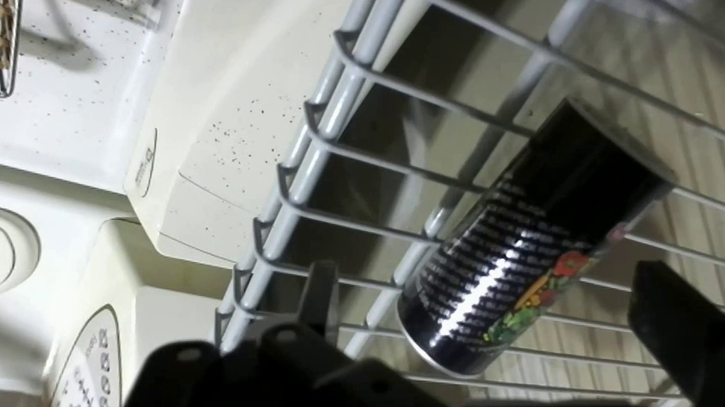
In this photo, does the point at (260, 282) lie less than 0.086m from the point the shot was taken from? -> nope
What depth would a depth sensor at the camera report for the point at (204, 13)? Reply in plain English. -> Approximately 0.398m.
How far is the point at (375, 377) from where the picture was taken? Reply in plain English. -> The depth is 0.093m.
Which one is farther, camera-wise: the point at (221, 77) or the point at (220, 206)? Reply in plain English. -> The farther one is the point at (220, 206).
